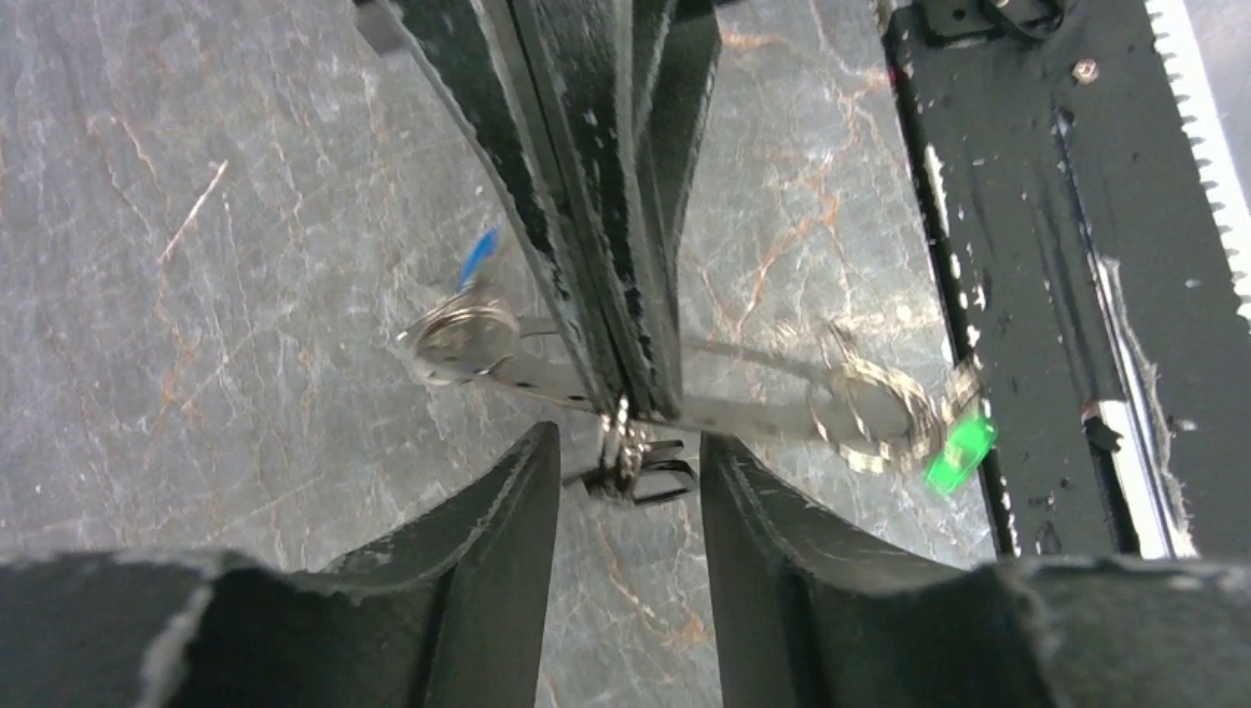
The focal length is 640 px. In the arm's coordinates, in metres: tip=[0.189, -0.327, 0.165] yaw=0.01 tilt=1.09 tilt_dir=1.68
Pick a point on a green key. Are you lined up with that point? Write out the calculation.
Green key: at (958, 450)
Spot straight below the gripper: (691, 458)
Gap right in the picture ≈ 0.118 m
Gap up in the picture ≈ 0.001 m
Picture right, in the arm's axes = (cos(yaw), sin(yaw)) = (cos(0.01), sin(0.01)) = (1.000, 0.010)
Picture up, in the arm's axes = (-sin(yaw), cos(yaw)) = (-0.010, 1.000)
Move = gap right × picture right + gap up × picture up = 0.118 × (1.000, 0.010) + 0.001 × (-0.010, 1.000) = (0.118, 0.002) m
New position = tip + move = (0.189, -0.327) + (0.118, 0.002) = (0.307, -0.325) m
Length of the move = √(0.118² + 0.002²) = 0.118 m
Lined up (within 0.02 m)? 0.118 ≥ 0.02, so no
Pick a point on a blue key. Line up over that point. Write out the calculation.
Blue key: at (475, 252)
Spot straight below the gripper: (691, 458)
Gap right in the picture ≈ -0.107 m
Gap up in the picture ≈ 0.105 m
Picture right, in the arm's axes = (cos(yaw), sin(yaw)) = (cos(0.01), sin(0.01)) = (1.000, 0.010)
Picture up, in the arm's axes = (-sin(yaw), cos(yaw)) = (-0.010, 1.000)
Move = gap right × picture right + gap up × picture up = -0.107 × (1.000, 0.010) + 0.105 × (-0.010, 1.000) = (-0.108, 0.104) m
New position = tip + move = (0.189, -0.327) + (-0.108, 0.104) = (0.081, -0.223) m
Length of the move = √((-0.108)² + 0.104²) = 0.150 m
Lined up to begin with (within 0.02 m)? 0.150 ≥ 0.02, so no
